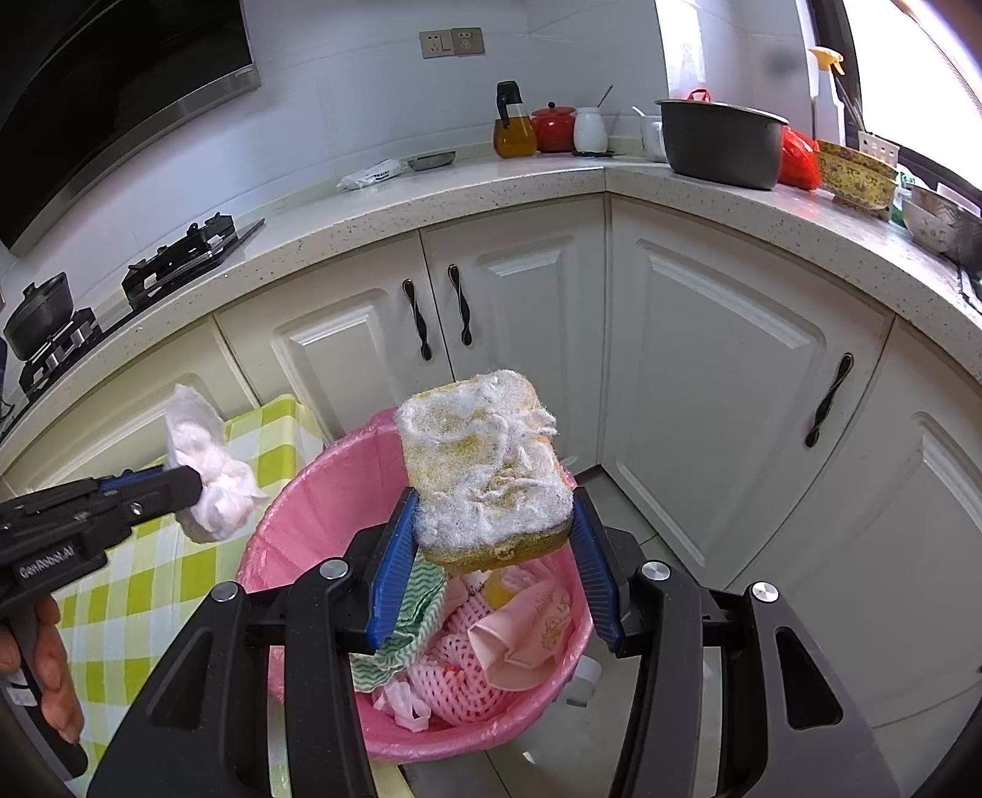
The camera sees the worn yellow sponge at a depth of 0.114 m.
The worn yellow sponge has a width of 0.045 m.
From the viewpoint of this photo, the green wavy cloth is 0.263 m away.
